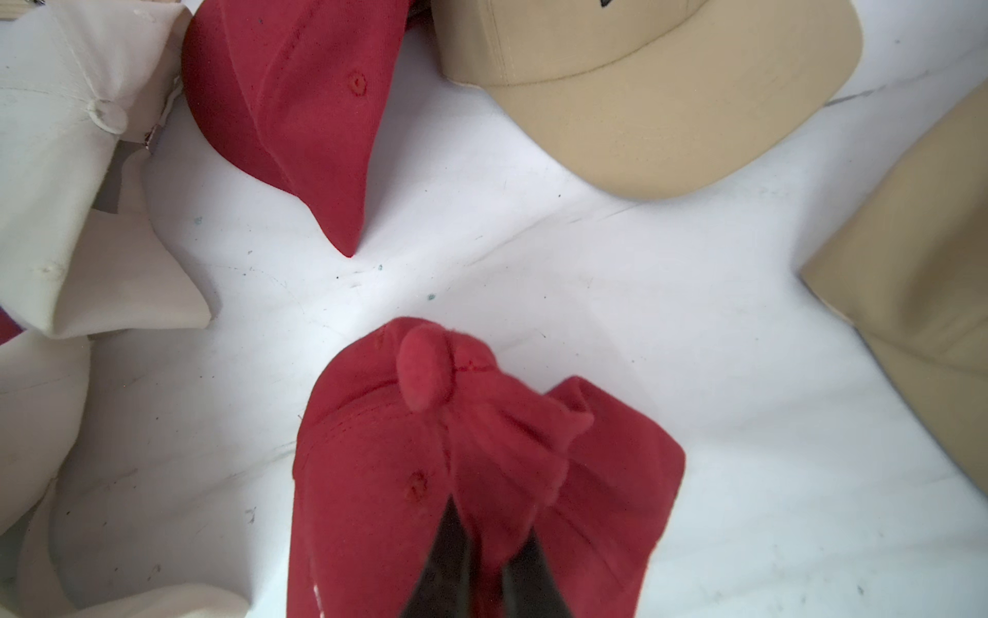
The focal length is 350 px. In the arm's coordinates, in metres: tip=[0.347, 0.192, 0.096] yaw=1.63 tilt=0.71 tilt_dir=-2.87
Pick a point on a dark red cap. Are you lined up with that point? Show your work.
Dark red cap: at (289, 65)
Where the gripper would land if lowered vertically: (485, 493)
Gap right in the image ≈ -0.078 m
Gap up in the image ≈ 0.139 m
Image right, in the arm's axes = (cos(yaw), sin(yaw)) = (cos(1.63), sin(1.63)) = (-0.059, 0.998)
Image up, in the arm's axes = (-sin(yaw), cos(yaw)) = (-0.998, -0.059)
Move = gap right × image right + gap up × image up = -0.078 × (-0.059, 0.998) + 0.139 × (-0.998, -0.059) = (-0.134, -0.086) m
Target = tip + move = (0.347, 0.192) + (-0.134, -0.086) = (0.213, 0.106) m
Distance to move = √((-0.134)² + (-0.086)²) = 0.159 m
Lined up (within 0.02 m)? 0.159 ≥ 0.02, so no
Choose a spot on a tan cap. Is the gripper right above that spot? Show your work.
Tan cap: at (653, 91)
Where the gripper would land if lowered vertically: (485, 493)
Gap right in the image ≈ 0.074 m
Gap up in the image ≈ 0.160 m
Image right, in the arm's axes = (cos(yaw), sin(yaw)) = (cos(1.63), sin(1.63)) = (-0.059, 0.998)
Image up, in the arm's axes = (-sin(yaw), cos(yaw)) = (-0.998, -0.059)
Move = gap right × image right + gap up × image up = 0.074 × (-0.059, 0.998) + 0.160 × (-0.998, -0.059) = (-0.164, 0.064) m
Target = tip + move = (0.347, 0.192) + (-0.164, 0.064) = (0.183, 0.256) m
Distance to move = √((-0.164)² + 0.064²) = 0.176 m
Lined up (within 0.02 m)? 0.176 ≥ 0.02, so no
